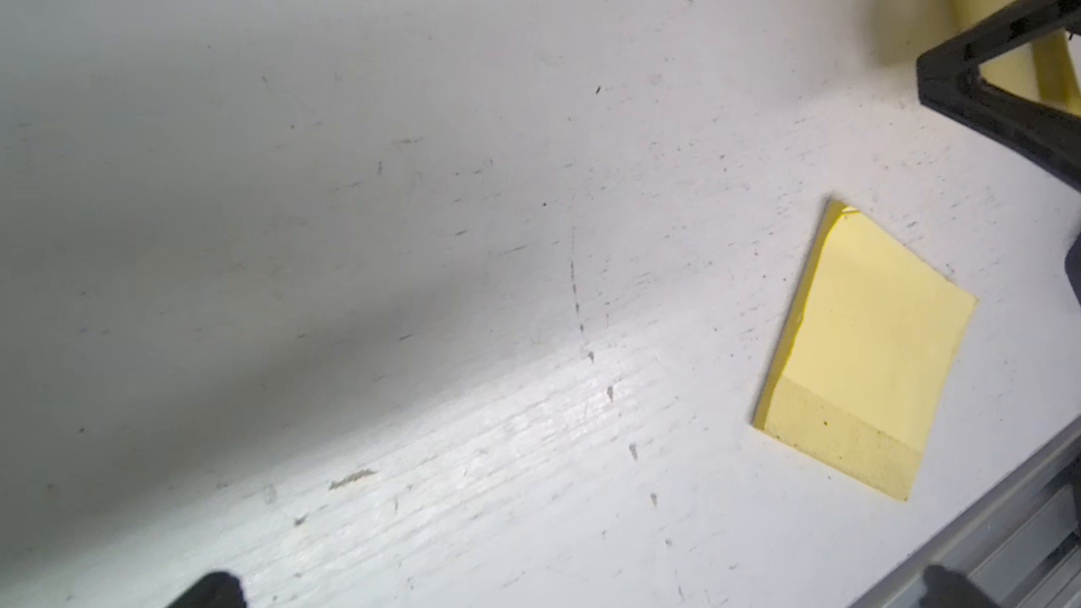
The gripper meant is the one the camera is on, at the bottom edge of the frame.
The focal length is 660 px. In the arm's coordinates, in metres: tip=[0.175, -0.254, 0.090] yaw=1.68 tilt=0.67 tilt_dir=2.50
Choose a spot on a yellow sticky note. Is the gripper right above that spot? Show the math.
Yellow sticky note: pixel (874, 327)
Where the gripper would land: (446, 445)
Offset right in the image ≈ 0.152 m
Offset up in the image ≈ 0.019 m
Image right, in the arm's axes = (cos(yaw), sin(yaw)) = (cos(1.68), sin(1.68)) = (-0.109, 0.994)
Image up, in the arm's axes = (-sin(yaw), cos(yaw)) = (-0.994, -0.109)
Move = offset right · image right + offset up · image up = 0.152 · (-0.109, 0.994) + 0.019 · (-0.994, -0.109) = (-0.035, 0.149) m
Goal = tip + move = (0.175, -0.254) + (-0.035, 0.149) = (0.140, -0.105) m
Length of the move = √((-0.035)² + 0.149²) = 0.153 m
Lined up (within 0.02 m)? 0.153 ≥ 0.02, so no
